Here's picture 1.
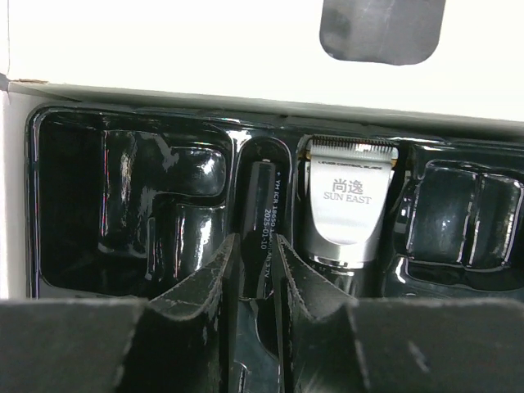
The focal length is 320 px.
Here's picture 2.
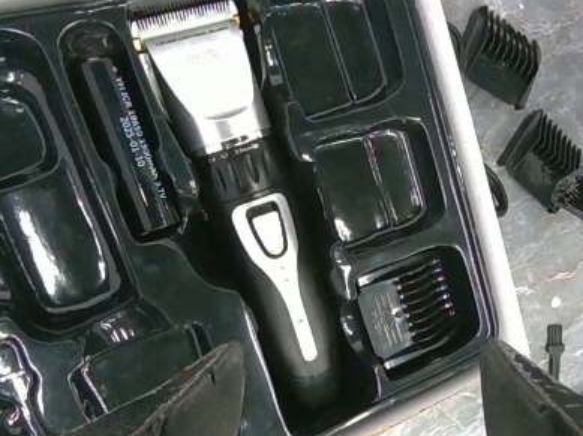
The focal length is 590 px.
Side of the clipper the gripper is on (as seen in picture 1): left
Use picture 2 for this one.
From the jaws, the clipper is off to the left as seen in the photo.
